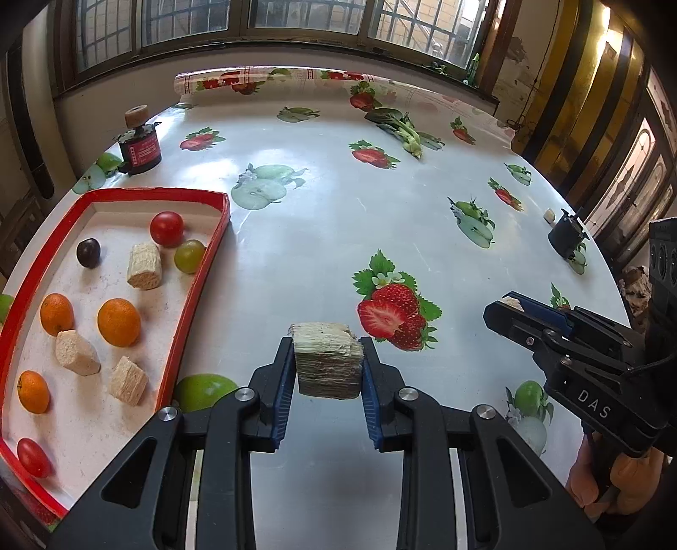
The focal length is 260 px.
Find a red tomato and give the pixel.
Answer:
[166,228]

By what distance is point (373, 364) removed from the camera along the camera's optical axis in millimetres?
95

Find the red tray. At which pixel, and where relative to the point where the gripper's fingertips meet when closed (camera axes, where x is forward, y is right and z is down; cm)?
(198, 288), offset (3.9, -8.9, -2.7)

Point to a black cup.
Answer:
(566, 236)

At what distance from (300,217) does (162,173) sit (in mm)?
208

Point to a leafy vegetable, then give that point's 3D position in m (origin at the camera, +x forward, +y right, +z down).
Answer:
(402,126), at (0.413, 0.144, -0.281)

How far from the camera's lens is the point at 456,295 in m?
0.224

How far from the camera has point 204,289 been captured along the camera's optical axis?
0.627 ft

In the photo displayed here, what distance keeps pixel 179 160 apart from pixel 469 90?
1397 mm

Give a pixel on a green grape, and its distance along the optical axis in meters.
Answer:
(188, 256), 0.183 meters

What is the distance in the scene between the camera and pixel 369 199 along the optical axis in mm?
287

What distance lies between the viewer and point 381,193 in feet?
0.985

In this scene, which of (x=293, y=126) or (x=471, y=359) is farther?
(x=293, y=126)

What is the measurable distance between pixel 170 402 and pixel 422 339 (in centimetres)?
18.8

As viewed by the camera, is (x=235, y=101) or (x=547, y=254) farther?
(x=235, y=101)

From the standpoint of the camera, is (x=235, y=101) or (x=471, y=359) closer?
(x=471, y=359)

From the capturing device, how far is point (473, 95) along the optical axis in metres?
0.959

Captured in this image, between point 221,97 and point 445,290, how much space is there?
1.866 feet

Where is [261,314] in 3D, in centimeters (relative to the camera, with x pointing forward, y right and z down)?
(18.6, -4.7, 2.7)

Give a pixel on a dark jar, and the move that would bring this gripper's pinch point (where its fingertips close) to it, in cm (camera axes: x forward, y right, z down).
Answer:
[140, 146], offset (11.7, -24.4, -20.8)

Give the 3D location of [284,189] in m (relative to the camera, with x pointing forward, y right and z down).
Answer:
(0.278, -0.045, -0.099)

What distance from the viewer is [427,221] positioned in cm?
28.1

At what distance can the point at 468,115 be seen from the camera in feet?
1.642
